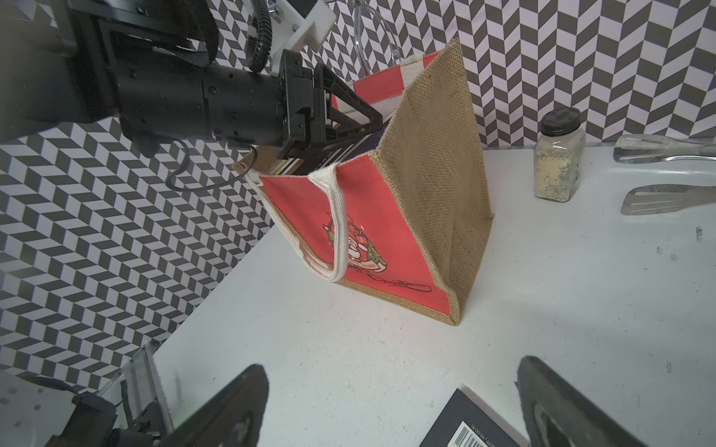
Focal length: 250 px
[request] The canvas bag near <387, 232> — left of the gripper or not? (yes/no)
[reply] No.
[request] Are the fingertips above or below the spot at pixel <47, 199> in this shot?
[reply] Below.
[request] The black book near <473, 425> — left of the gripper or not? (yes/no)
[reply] No.
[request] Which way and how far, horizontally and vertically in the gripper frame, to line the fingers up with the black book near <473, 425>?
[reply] Right 3.9 in / down 7.1 in.
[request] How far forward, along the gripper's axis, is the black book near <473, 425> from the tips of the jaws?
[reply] 3.0 in.
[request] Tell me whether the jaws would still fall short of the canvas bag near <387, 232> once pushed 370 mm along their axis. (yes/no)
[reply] No.
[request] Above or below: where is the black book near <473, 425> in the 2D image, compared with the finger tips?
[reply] Below.
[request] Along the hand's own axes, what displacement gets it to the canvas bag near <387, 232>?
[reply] Right 0.7 in / down 0.9 in / forward 6.0 in.
